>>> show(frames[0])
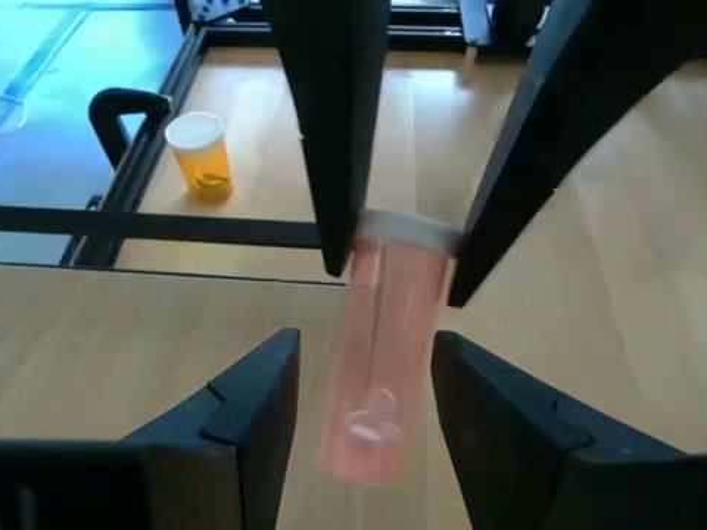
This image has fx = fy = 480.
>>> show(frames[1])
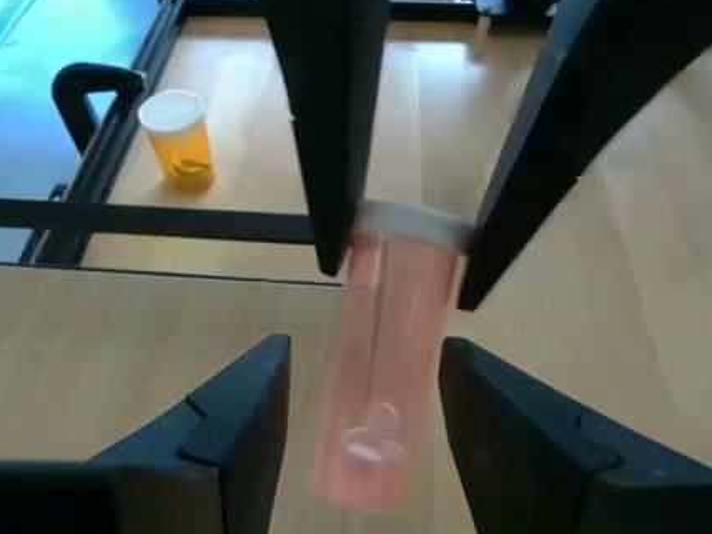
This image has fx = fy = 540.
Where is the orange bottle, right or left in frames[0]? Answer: Left.
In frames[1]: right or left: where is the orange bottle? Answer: Left.
